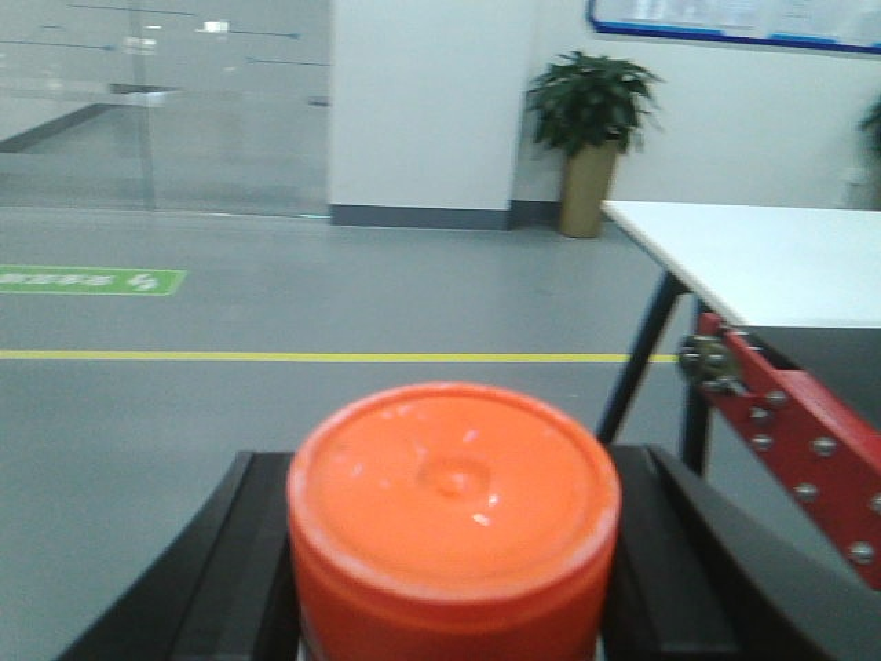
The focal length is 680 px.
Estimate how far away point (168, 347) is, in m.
2.25
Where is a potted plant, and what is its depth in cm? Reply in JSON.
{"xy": [589, 119], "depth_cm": 356.2}
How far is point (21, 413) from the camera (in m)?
1.85
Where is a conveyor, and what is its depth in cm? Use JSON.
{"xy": [807, 433], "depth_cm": 66.7}
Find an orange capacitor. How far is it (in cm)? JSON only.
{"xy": [456, 484], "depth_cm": 8.9}
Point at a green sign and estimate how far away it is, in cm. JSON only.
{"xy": [90, 280], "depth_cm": 270.2}
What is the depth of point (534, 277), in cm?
315.8
